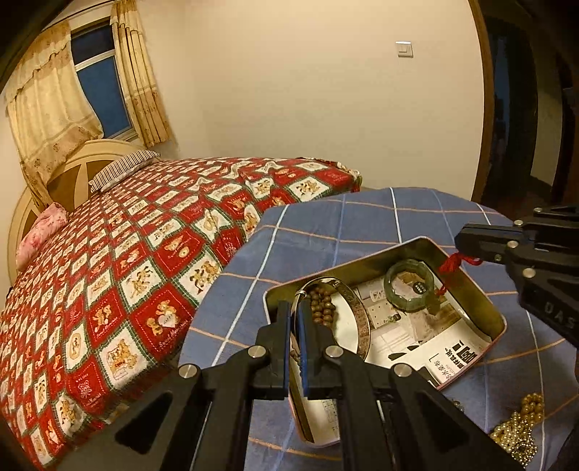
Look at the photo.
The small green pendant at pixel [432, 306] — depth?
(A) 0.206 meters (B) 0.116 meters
(A) 0.206 meters
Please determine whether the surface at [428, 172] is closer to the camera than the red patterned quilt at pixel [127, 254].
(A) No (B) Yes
(A) No
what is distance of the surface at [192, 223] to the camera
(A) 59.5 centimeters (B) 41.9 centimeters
(B) 41.9 centimeters
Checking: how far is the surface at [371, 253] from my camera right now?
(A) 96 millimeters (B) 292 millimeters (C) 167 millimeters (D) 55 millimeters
(B) 292 millimeters
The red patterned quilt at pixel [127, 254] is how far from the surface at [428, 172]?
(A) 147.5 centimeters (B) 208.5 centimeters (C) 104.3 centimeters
(A) 147.5 centimeters
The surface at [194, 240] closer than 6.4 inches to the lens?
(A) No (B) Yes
(A) No
